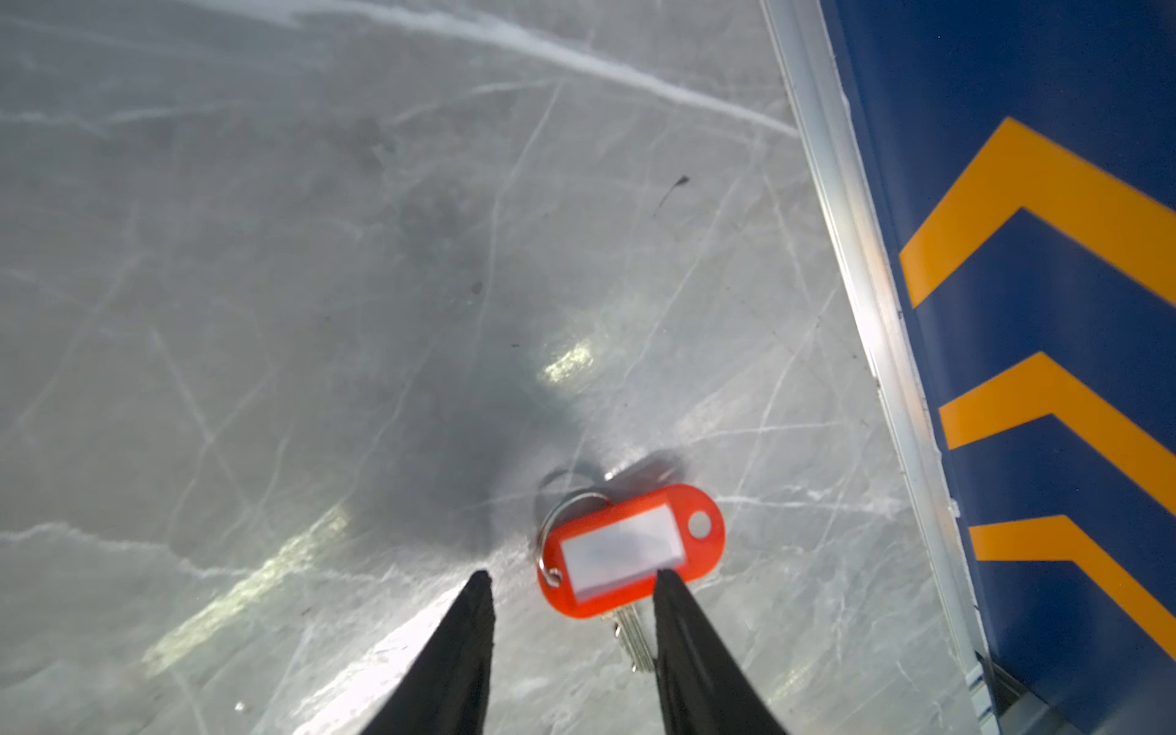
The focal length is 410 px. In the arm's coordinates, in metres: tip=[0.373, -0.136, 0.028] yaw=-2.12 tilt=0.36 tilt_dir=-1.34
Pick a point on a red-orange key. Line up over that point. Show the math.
Red-orange key: at (629, 550)
Going straight down, the gripper lands at: (558, 558)
Gap right in the image ≈ 0.018 m
Gap up in the image ≈ 0.001 m
Image right, in the arm's axes = (cos(yaw), sin(yaw)) = (cos(-2.12), sin(-2.12)) = (-0.522, -0.853)
Image up, in the arm's axes = (-sin(yaw), cos(yaw)) = (0.853, -0.522)
Move = gap right × image right + gap up × image up = 0.018 × (-0.522, -0.853) + 0.001 × (0.853, -0.522) = (-0.009, -0.016) m
Target = tip + move = (0.373, -0.136) + (-0.009, -0.016) = (0.364, -0.152) m
Distance to move = √((-0.009)² + (-0.016)²) = 0.018 m
Lined up before the move (within 0.02 m)? 0.018 < 0.02, so yes
